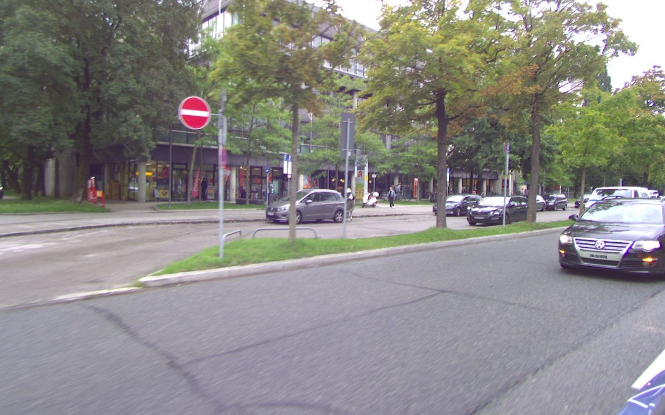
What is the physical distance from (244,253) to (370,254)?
330 centimetres

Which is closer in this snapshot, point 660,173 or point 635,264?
point 635,264

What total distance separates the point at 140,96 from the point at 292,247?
1183 centimetres

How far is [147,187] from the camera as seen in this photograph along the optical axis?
32.8 m

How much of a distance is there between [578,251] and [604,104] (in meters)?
18.3

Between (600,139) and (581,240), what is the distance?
17.5 metres

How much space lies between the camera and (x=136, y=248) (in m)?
10.6

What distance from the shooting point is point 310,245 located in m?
10.2

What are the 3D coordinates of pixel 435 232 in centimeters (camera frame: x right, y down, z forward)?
(326, 75, 1399)

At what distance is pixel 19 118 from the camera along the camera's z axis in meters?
14.6

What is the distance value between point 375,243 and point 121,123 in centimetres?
1244

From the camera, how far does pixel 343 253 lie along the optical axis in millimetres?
9987

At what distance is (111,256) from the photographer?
370 inches

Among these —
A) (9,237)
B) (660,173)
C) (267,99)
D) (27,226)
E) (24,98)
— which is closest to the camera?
(267,99)

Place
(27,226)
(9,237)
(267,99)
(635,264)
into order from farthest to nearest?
(27,226) > (9,237) > (267,99) > (635,264)

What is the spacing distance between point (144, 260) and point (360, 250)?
16.3 ft

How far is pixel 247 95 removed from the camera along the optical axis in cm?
979

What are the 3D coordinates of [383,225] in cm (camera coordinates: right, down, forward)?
(231, 81, 2013)

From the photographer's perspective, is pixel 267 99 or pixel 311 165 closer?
pixel 267 99

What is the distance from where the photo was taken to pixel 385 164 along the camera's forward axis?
134 feet

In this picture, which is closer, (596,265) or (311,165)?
(596,265)

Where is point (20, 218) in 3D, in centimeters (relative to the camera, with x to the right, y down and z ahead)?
(-1184, 41, 1542)

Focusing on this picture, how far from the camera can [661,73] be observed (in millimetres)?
34238
